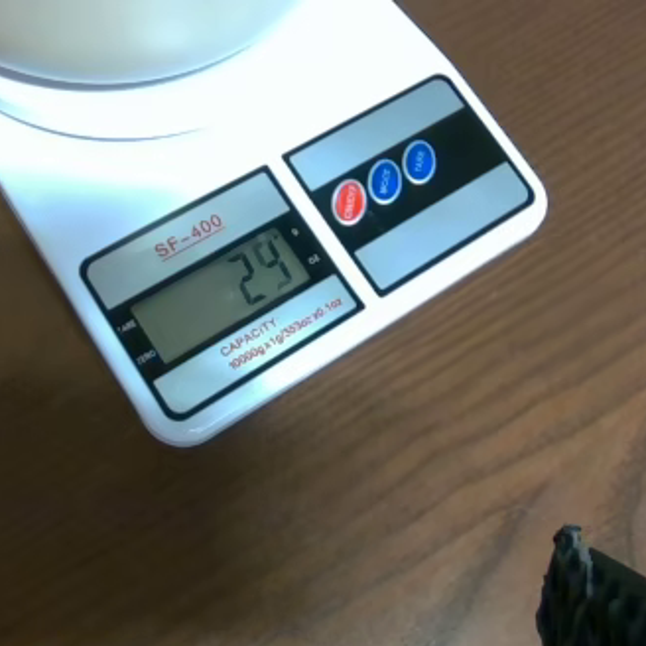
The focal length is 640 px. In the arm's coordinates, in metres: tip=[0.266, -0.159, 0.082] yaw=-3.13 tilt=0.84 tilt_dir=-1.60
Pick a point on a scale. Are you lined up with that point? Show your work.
Scale: pixel (260, 197)
Where the gripper would land if lowered straight down: (231, 596)
Offset right in the image: about 0.006 m
Offset up in the image: about 0.115 m
Image right, in the arm's axes = (cos(yaw), sin(yaw)) = (cos(-3.13), sin(-3.13)) = (-1.000, -0.012)
Image up, in the arm's axes = (-sin(yaw), cos(yaw)) = (0.012, -1.000)
Move = offset right * image right + offset up * image up = 0.006 * (-1.000, -0.012) + 0.115 * (0.012, -1.000) = (-0.005, -0.115) m
Goal = tip + move = (0.266, -0.159) + (-0.005, -0.115) = (0.261, -0.274) m
Length of the move = sqrt((-0.005)^2 + (-0.115)^2) = 0.115 m
Lined up (within 0.02 m)? 0.115 >= 0.02, so no
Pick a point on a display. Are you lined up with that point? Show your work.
Display: pixel (239, 284)
Where the gripper would land if lowered straight down: (231, 596)
Offset right in the image: about 0.000 m
Offset up in the image: about 0.086 m
Image right, in the arm's axes = (cos(yaw), sin(yaw)) = (cos(-3.13), sin(-3.13)) = (-1.000, -0.012)
Image up, in the arm's axes = (-sin(yaw), cos(yaw)) = (0.012, -1.000)
Move = offset right * image right + offset up * image up = 0.000 * (-1.000, -0.012) + 0.086 * (0.012, -1.000) = (0.001, -0.086) m
Goal = tip + move = (0.266, -0.159) + (0.001, -0.086) = (0.267, -0.245) m
Length of the move = sqrt(0.001^2 + (-0.086)^2) = 0.086 m
Lined up (within 0.02 m)? 0.086 >= 0.02, so no
